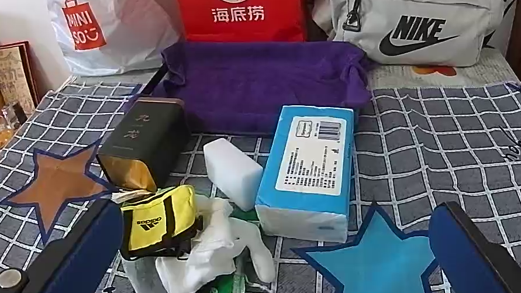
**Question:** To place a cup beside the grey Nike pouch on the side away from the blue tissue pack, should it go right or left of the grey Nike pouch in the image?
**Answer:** right

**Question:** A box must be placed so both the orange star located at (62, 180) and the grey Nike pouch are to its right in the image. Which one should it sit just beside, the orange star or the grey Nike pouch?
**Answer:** the orange star

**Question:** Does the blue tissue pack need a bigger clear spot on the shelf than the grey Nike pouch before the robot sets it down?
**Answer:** no

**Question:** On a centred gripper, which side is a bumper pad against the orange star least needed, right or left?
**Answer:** right

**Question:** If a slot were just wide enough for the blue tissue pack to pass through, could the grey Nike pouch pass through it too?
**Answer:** no

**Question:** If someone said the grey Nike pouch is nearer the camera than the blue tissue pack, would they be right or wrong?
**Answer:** wrong

